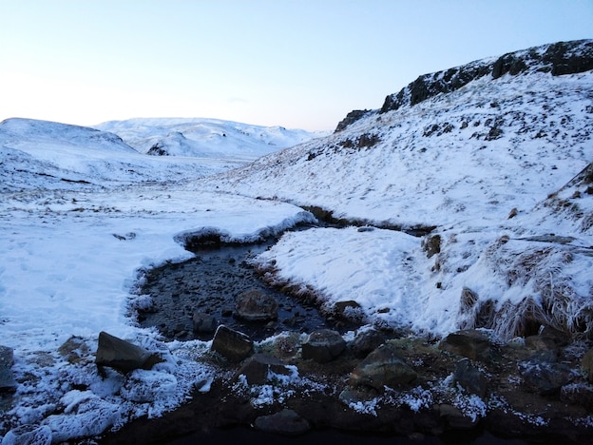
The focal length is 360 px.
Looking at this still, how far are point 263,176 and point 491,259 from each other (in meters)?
34.2

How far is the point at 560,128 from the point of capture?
2371cm

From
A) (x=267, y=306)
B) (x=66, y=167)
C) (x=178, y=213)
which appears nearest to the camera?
(x=267, y=306)

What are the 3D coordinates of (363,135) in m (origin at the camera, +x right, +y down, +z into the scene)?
(6.65, -8.64, 36.28)

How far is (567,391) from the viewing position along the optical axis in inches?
213

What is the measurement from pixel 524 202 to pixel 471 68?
115ft

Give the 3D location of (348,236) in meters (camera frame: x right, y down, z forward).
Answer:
(2.30, 0.61, 16.23)

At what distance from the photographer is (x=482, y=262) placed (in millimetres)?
9259

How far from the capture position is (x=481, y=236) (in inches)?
432

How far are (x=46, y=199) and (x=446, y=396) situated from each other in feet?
92.4

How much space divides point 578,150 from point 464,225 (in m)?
12.6

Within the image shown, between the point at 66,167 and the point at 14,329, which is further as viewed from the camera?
the point at 66,167

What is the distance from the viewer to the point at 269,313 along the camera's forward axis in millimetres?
9828

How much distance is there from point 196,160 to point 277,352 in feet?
246

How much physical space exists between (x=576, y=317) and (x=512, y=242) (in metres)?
2.93

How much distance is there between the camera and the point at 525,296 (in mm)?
7407

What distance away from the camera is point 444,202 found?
2039cm

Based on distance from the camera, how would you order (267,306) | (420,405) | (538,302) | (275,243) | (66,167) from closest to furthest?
(420,405) < (538,302) < (267,306) < (275,243) < (66,167)

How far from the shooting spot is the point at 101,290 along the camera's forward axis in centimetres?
1041

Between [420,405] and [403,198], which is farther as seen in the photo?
[403,198]

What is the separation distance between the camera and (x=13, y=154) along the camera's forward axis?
153ft

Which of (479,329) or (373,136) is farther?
(373,136)

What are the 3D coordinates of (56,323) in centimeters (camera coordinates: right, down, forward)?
(-527, 222, 801)
